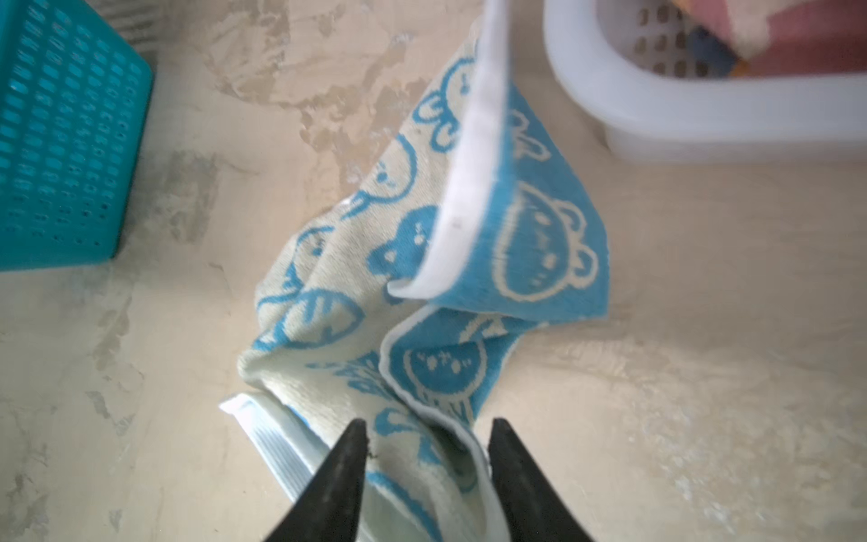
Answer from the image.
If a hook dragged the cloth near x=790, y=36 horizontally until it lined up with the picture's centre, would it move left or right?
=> left
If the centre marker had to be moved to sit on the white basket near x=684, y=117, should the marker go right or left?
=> right
